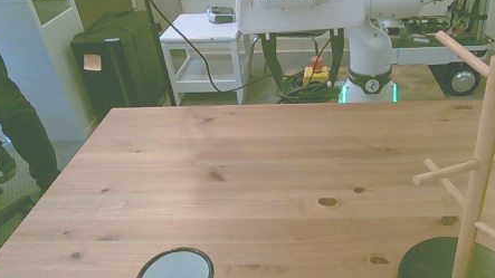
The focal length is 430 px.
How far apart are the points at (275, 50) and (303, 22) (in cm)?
6.7
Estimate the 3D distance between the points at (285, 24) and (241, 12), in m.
0.071
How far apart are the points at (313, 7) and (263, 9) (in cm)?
7.9
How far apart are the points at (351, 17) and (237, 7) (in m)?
0.177
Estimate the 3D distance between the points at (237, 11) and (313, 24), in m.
0.120
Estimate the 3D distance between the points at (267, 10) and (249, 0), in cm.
3.2
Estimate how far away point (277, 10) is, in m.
0.664
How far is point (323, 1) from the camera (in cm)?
64.7
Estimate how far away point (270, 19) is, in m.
0.671
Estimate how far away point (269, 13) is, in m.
0.668
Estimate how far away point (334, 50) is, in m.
0.682
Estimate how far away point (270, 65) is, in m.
0.710
